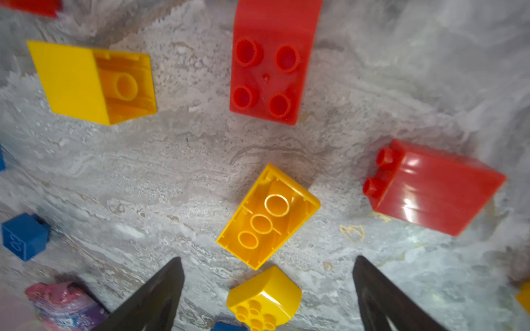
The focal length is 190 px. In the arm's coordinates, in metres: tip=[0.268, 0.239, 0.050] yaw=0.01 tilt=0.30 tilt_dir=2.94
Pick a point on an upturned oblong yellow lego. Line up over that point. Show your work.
Upturned oblong yellow lego: at (268, 216)
Where the gripper would land: (272, 243)
Offset right in the image ≈ -0.003 m
Offset up in the image ≈ 0.017 m
Image right, in the arm's axes = (cos(yaw), sin(yaw)) = (cos(0.01), sin(0.01)) = (1.000, 0.010)
Image up, in the arm's axes = (-sin(yaw), cos(yaw)) = (-0.010, 1.000)
Move = offset right * image right + offset up * image up = -0.003 * (1.000, 0.010) + 0.017 * (-0.010, 1.000) = (-0.003, 0.017) m
Goal = tip + move = (0.268, 0.239) + (-0.003, 0.017) = (0.265, 0.256) m
Length of the move = sqrt((-0.003)^2 + 0.017^2) = 0.017 m
Already lined up (within 0.02 m)? 0.017 < 0.02, so yes
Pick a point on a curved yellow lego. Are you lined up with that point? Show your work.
Curved yellow lego: at (264, 298)
Where the gripper would land: (272, 243)
Offset right in the image ≈ -0.007 m
Offset up in the image ≈ -0.057 m
Image right, in the arm's axes = (cos(yaw), sin(yaw)) = (cos(0.01), sin(0.01)) = (1.000, 0.010)
Image up, in the arm's axes = (-sin(yaw), cos(yaw)) = (-0.010, 1.000)
Move = offset right * image right + offset up * image up = -0.007 * (1.000, 0.010) + (-0.057) * (-0.010, 1.000) = (-0.006, -0.057) m
Goal = tip + move = (0.268, 0.239) + (-0.006, -0.057) = (0.262, 0.182) m
Length of the move = sqrt((-0.006)^2 + (-0.057)^2) = 0.057 m
Lined up (within 0.02 m)? 0.057 >= 0.02, so no
